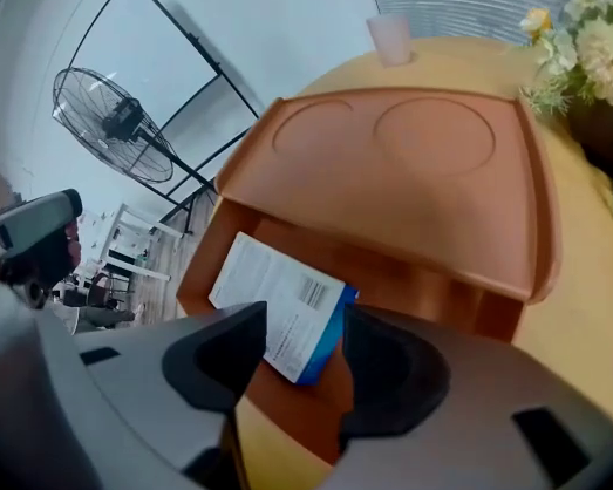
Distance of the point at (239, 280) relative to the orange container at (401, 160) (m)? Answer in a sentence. The distance separating the orange container at (401, 160) and the point at (239, 280) is roughly 0.178 metres.
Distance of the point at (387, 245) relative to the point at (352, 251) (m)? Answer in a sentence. The distance separating the point at (352, 251) and the point at (387, 245) is roughly 0.070 metres.
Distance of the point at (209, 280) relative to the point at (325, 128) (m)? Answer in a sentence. The distance separating the point at (325, 128) and the point at (209, 280) is roughly 0.202 metres.
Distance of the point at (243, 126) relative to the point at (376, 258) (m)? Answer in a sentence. The distance separating the point at (376, 258) and the point at (243, 126) is roughly 1.817 metres.
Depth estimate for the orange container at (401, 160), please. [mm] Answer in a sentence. The range from the camera to the orange container at (401, 160) is 93 millimetres.
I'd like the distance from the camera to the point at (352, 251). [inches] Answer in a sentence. The point at (352, 251) appears at a camera distance of 6.1 inches.
